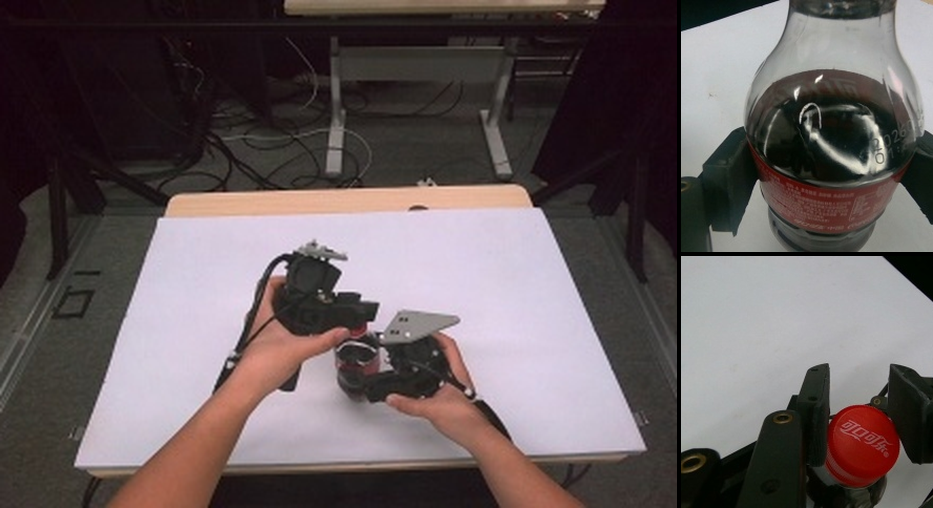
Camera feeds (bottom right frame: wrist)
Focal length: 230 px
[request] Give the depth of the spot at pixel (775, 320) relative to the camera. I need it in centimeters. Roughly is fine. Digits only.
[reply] 34
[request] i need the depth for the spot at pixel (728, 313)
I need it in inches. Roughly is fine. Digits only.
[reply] 13
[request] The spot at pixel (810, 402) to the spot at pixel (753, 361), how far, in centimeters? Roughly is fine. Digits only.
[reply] 24
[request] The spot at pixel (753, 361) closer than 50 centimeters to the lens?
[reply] yes
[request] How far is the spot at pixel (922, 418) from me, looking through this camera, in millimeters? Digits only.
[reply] 76
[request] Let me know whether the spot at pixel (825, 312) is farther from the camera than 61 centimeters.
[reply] no
